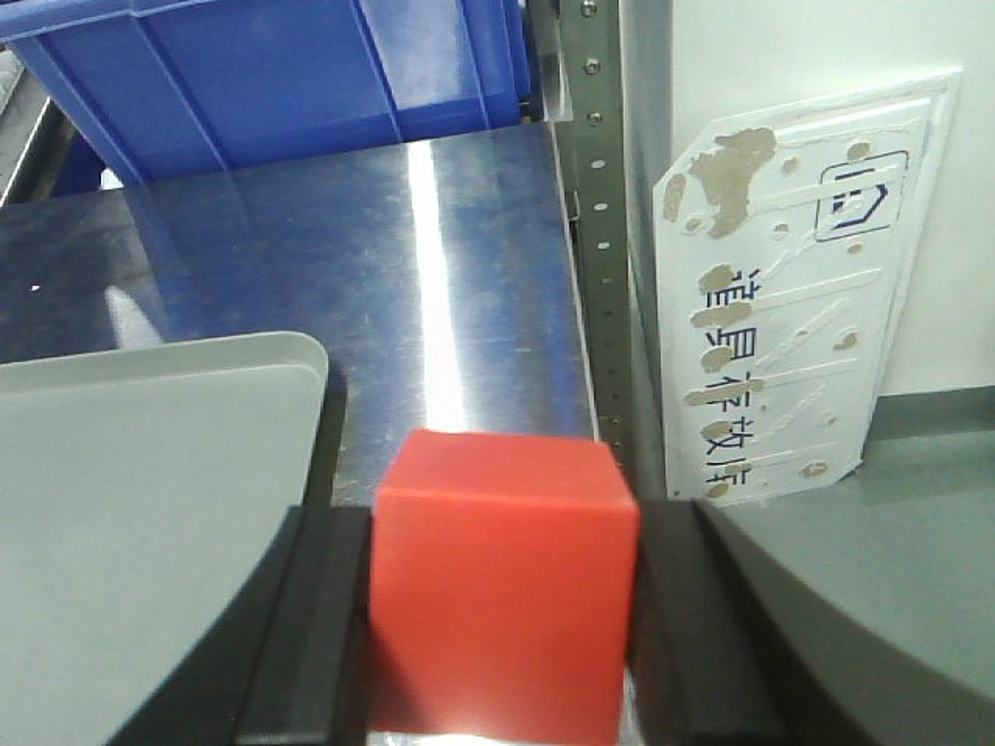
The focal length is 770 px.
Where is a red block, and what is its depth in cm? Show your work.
Position in the image: (506, 535)
Opposite edges: (371, 577), (630, 596)
Apparent size = sqrt((630 - 371)**2 + (596 - 577)**2) = 260 px
True size ~ 3.2 cm
Distance from the camera = focal length * true size / apparent size = 770 * 3.2 / 260 = 9.5 cm
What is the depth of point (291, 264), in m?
0.471
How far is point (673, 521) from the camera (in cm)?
10.4
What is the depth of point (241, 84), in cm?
52.2
